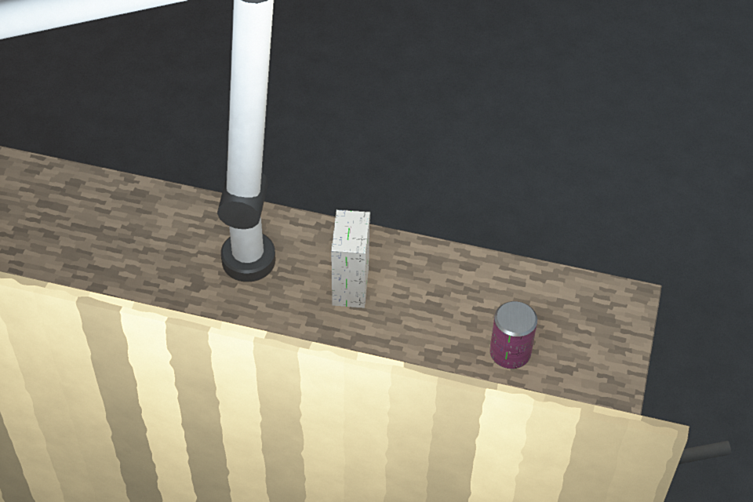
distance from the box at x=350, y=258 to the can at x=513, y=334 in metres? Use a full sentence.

Taking depth into account, the box at x=350, y=258 and the can at x=513, y=334 are 0.31m apart.

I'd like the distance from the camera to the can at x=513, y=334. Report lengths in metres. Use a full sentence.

Looking through the camera, the can at x=513, y=334 is about 2.35m away.

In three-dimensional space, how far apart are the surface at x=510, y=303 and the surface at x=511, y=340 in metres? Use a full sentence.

The direct distance between the surface at x=510, y=303 and the surface at x=511, y=340 works out to 0.07m.

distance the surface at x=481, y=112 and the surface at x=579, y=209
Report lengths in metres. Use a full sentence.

The surface at x=481, y=112 and the surface at x=579, y=209 sit about 0.40m from each other.

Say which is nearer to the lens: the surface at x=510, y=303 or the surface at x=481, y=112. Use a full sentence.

Measured from the camera, the closer of the surface at x=510, y=303 and the surface at x=481, y=112 is the surface at x=510, y=303.

